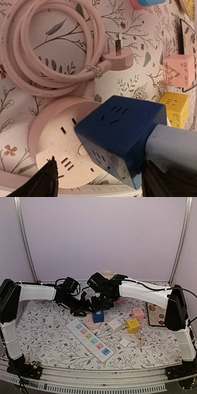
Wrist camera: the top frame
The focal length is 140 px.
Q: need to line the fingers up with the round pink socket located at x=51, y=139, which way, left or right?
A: Left, judging by the image.
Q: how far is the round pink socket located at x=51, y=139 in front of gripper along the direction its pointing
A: Roughly 0.021 m ahead of the tips.
